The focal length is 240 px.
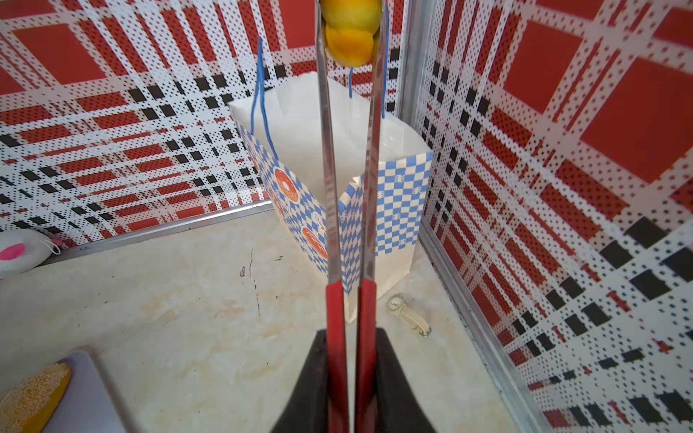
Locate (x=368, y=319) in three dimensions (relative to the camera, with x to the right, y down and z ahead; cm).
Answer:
(0.5, 3.2, 7.6)

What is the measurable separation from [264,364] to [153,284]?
0.295 metres

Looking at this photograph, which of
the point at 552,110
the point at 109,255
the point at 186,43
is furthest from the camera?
the point at 109,255

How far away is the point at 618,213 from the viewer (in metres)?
0.225

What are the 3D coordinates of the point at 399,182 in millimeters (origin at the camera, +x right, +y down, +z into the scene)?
(57, -32, 287)

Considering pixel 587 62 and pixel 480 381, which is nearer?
pixel 587 62

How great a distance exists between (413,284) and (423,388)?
0.509 feet

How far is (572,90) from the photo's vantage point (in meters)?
0.238

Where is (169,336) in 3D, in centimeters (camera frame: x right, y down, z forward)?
(-32.1, 20.6, 42.8)

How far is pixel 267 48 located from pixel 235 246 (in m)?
0.375

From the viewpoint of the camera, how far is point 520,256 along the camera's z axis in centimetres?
34.9

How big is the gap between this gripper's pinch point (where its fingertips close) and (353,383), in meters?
0.199

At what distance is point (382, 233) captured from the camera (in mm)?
349

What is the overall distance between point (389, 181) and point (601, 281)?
0.240 m

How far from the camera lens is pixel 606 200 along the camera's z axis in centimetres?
23.1

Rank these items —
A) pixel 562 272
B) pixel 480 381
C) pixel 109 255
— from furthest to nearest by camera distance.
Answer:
pixel 109 255 > pixel 480 381 > pixel 562 272

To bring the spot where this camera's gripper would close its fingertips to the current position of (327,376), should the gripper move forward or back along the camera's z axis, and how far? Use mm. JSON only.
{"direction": "back", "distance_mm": 25}

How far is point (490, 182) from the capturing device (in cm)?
37.4

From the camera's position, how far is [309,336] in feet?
1.361

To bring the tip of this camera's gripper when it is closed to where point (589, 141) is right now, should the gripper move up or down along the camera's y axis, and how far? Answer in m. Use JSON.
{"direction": "up", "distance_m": 0.114}

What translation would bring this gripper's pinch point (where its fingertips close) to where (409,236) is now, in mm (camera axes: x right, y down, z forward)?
(93, -14, 287)

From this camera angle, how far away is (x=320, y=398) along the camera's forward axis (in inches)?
2.39

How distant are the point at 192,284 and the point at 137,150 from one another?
277 mm

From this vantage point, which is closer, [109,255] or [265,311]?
[265,311]

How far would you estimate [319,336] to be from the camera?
0.083 m

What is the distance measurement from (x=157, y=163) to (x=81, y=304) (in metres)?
0.293

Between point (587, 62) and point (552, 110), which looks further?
point (552, 110)
